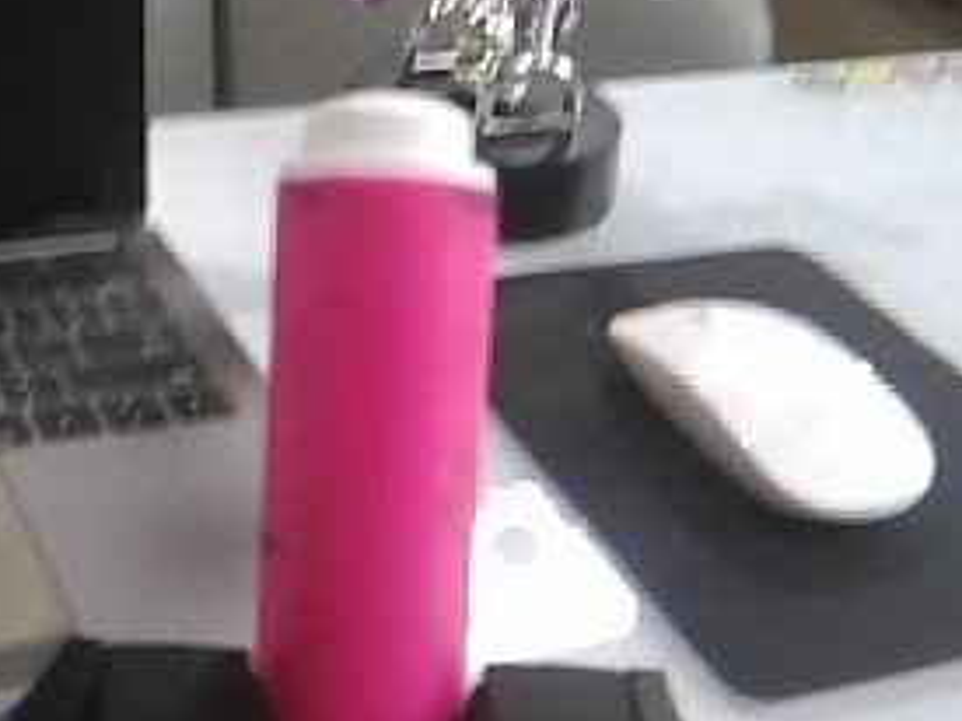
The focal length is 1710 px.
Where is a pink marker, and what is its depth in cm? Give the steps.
Position in the image: (383, 292)
Edges: (269, 699), (458, 709)
Apparent size = √((458 − 269)² + (709 − 699)²) = 189 px
Real size ≈ 1.2 cm
Depth = focal length × real size ÷ apparent size = 1710 × 1.2 ÷ 189 = 10.9 cm
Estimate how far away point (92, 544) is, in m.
0.420
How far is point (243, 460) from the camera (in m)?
0.458
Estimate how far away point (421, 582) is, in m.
0.107
